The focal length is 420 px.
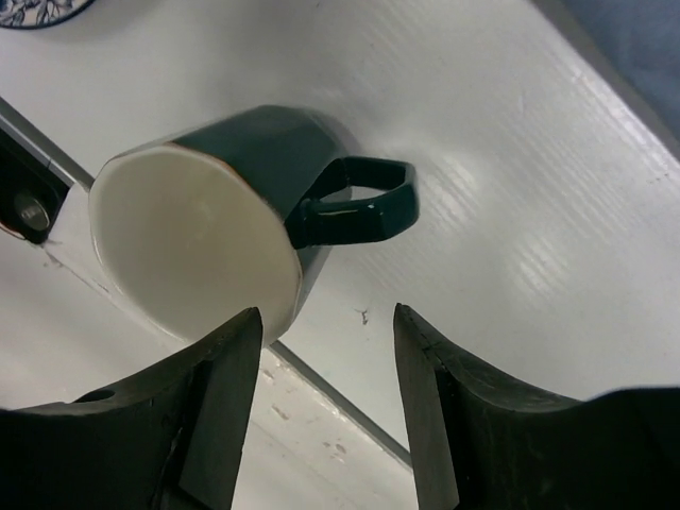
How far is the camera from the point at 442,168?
0.217m

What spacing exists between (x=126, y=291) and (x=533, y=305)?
211mm

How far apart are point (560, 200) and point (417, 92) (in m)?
0.089

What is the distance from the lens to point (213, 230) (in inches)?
5.53

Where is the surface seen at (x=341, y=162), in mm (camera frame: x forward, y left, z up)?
(190, 0, 43)

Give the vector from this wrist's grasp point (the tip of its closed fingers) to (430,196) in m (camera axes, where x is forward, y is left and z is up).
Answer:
(0.077, -0.053, 0.053)

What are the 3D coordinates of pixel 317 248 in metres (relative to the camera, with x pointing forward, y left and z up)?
(0.158, 0.009, 0.004)

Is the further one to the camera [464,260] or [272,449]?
[272,449]

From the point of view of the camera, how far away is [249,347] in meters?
0.124

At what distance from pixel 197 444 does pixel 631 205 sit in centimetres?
21.3

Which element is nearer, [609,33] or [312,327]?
[609,33]

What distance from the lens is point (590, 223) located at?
0.685ft

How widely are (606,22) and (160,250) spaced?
0.579ft

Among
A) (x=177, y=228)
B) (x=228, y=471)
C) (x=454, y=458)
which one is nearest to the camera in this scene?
(x=454, y=458)

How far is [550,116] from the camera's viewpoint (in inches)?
7.49

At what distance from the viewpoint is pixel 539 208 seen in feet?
0.698

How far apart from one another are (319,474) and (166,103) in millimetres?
339

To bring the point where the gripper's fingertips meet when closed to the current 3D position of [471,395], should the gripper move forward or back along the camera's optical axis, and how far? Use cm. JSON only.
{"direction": "back", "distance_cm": 7.9}

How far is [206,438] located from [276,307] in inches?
2.64

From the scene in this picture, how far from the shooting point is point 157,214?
14.4cm

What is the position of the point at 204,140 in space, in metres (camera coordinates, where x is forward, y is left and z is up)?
(0.138, 0.045, 0.039)

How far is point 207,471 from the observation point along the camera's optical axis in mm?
86

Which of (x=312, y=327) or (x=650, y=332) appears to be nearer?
(x=650, y=332)

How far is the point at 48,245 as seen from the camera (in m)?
0.344

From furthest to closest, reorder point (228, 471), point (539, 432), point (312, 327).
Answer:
point (312, 327) > point (228, 471) > point (539, 432)

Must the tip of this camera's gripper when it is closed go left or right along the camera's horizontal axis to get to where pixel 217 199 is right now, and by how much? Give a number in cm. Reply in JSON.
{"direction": "left", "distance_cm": 3.4}

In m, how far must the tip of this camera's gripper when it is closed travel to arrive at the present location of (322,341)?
0.162
